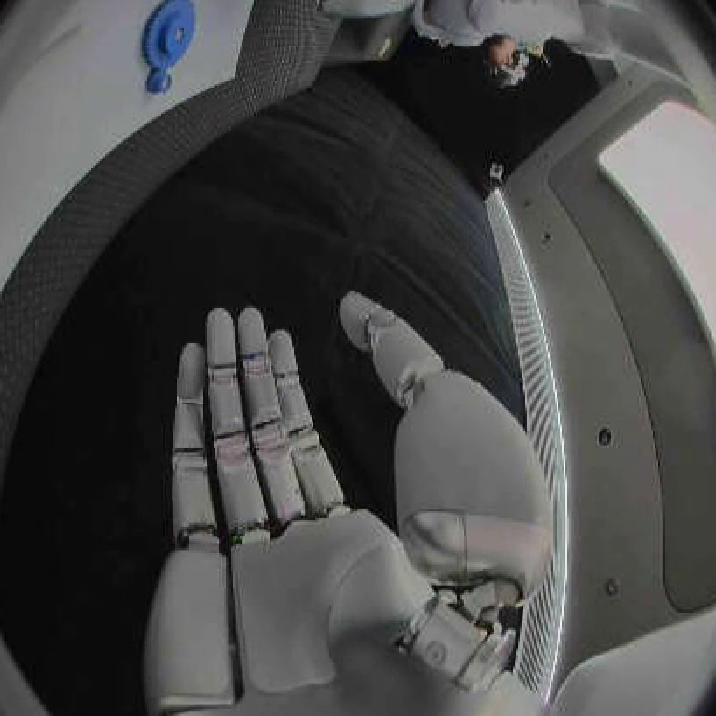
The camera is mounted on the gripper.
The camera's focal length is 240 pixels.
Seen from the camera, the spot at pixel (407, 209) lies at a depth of 132 cm.
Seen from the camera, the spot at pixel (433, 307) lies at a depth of 118 cm.
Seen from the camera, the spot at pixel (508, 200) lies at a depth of 242 cm.
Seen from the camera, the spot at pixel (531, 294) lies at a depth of 180 cm.
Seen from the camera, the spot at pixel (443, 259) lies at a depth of 141 cm.
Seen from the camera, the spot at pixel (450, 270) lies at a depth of 143 cm.
